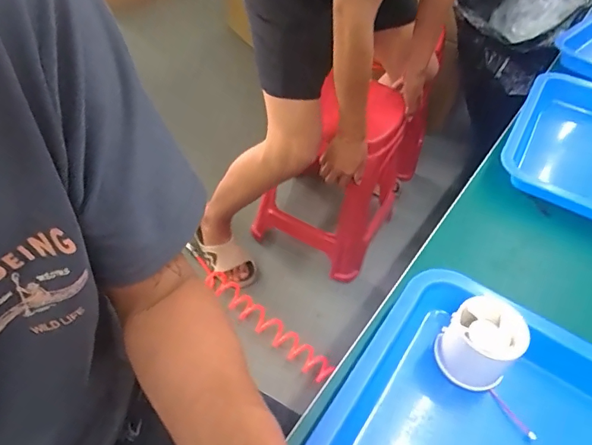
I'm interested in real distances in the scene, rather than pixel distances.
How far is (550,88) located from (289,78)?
17.59 inches

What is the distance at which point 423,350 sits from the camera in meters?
0.372

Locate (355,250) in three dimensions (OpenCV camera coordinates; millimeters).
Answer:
(165, 79, 1216)

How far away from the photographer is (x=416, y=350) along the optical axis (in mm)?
372

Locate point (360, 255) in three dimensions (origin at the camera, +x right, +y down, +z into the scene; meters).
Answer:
(0.180, 0.092, 1.217)

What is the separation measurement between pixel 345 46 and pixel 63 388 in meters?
0.684

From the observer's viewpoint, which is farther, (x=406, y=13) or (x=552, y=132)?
(x=406, y=13)

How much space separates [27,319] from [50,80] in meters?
0.146

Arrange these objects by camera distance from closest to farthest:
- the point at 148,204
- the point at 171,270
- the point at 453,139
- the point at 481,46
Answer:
the point at 148,204 < the point at 171,270 < the point at 481,46 < the point at 453,139

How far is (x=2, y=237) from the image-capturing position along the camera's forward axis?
218 mm

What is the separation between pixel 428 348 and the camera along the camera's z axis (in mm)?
373

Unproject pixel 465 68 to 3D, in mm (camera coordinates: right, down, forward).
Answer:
(565, -514, 1455)

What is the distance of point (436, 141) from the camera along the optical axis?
1739mm

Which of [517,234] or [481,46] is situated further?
[481,46]

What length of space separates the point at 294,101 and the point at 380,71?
51.6 cm

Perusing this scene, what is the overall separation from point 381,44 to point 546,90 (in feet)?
1.842

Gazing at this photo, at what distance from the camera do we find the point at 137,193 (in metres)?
0.281

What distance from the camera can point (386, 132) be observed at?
1.076 m

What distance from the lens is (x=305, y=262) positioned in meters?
1.338

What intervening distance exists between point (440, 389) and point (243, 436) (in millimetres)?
218

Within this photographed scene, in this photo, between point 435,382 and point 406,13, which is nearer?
point 435,382

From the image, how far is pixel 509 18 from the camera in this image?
1.478 metres

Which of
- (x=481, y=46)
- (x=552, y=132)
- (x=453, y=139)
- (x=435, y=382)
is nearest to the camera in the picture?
(x=435, y=382)
